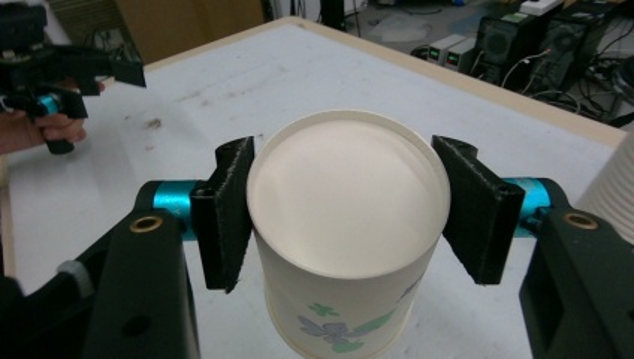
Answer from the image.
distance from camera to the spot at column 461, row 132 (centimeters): 36.2
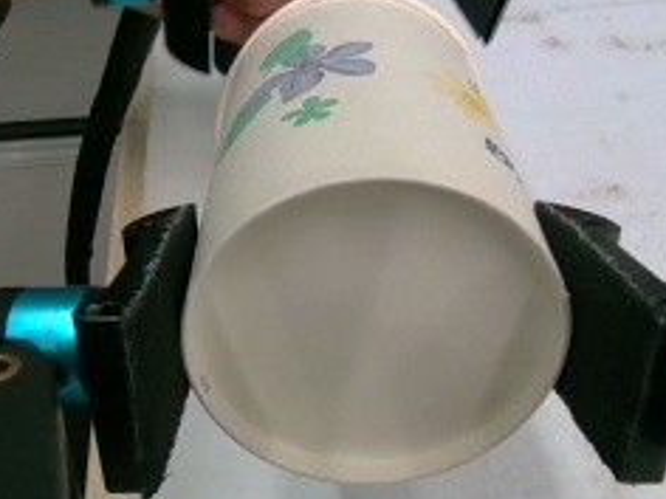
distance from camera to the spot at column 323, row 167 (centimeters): 7.5
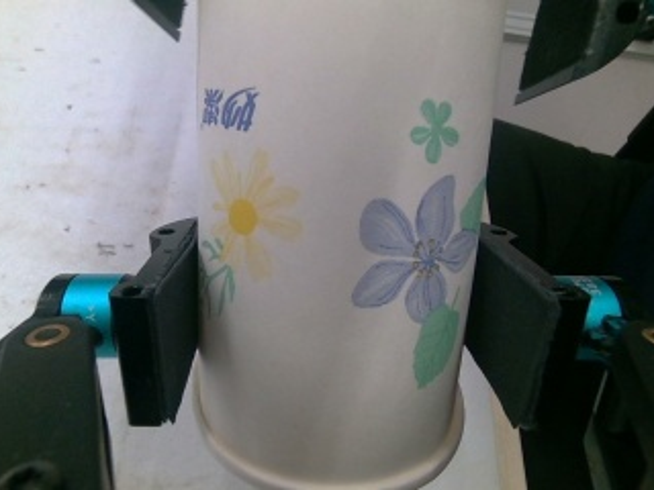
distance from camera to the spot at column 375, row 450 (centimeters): 7.2
